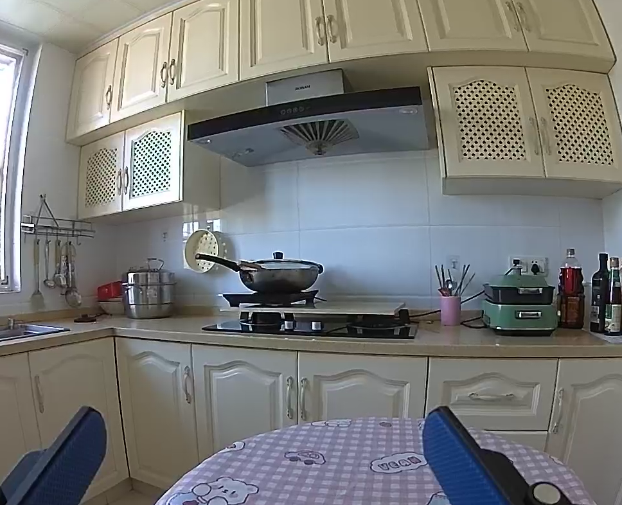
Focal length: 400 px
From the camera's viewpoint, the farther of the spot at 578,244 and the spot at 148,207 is the spot at 148,207.
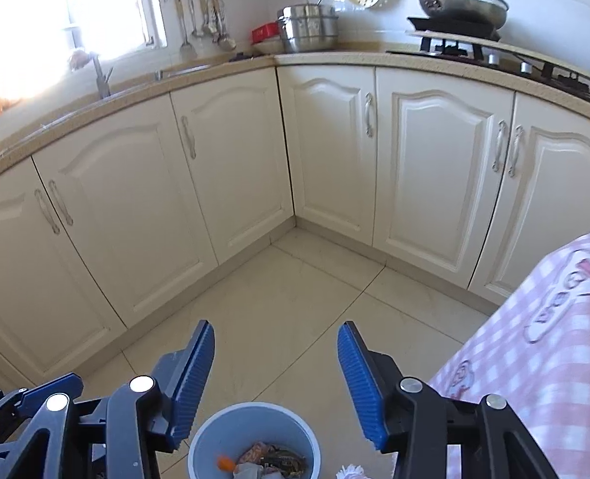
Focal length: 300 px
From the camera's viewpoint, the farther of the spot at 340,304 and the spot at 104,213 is the spot at 340,304.
